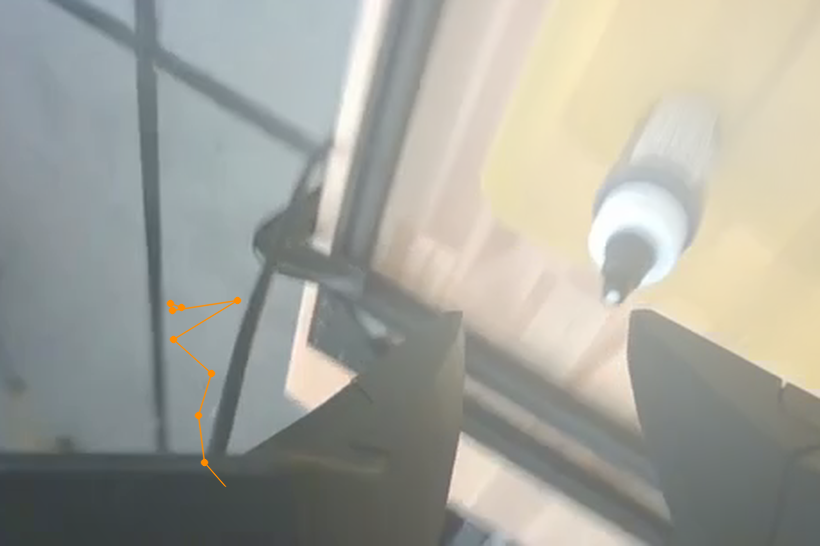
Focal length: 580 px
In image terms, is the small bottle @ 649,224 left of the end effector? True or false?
false

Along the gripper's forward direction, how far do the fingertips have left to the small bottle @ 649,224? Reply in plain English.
Around 62 mm forward.

